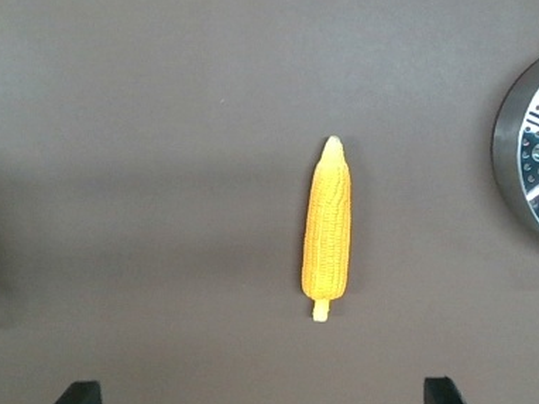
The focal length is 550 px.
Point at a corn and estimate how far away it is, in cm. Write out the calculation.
Position in the image: (328, 236)
Edge pixels: (321, 321), (334, 135)
Apparent size = √((334 − 321)² + (321 − 135)²) = 186 px
Physical size ≈ 21.2 cm
Distance = focal length × physical size / apparent size = 550 × 21.2 / 186 = 62.7 cm
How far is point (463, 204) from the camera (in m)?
0.626
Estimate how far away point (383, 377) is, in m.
0.658
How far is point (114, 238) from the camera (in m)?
0.641
